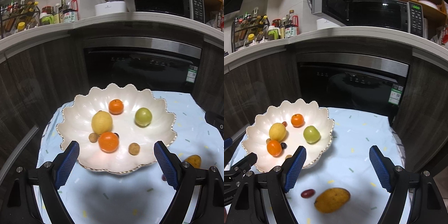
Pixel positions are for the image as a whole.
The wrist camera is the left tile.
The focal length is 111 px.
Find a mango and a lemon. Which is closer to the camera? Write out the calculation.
Mango: pixel (193, 161), depth ~ 17.9 cm
Lemon: pixel (101, 122), depth ~ 25.3 cm
Compare the depths: 17.9 < 25.3
Closer to the camera: mango
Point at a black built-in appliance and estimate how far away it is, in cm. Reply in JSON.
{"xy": [141, 67], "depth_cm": 48.3}
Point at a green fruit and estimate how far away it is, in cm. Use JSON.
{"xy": [143, 116], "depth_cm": 27.6}
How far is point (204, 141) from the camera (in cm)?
23.7
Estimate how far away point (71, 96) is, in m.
0.592
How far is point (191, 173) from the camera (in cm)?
5.8
